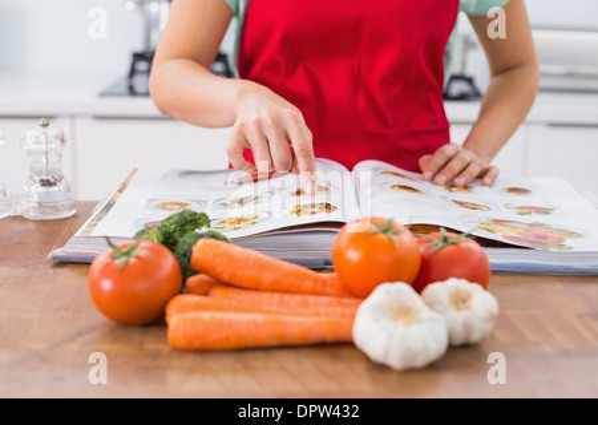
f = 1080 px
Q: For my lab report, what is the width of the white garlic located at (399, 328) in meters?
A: Roughly 0.069 m.
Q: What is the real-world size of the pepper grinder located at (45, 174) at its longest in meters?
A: Roughly 0.108 m.
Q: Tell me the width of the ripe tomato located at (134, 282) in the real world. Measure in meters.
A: Roughly 0.070 m.
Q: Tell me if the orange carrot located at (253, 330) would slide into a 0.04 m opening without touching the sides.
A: Yes.
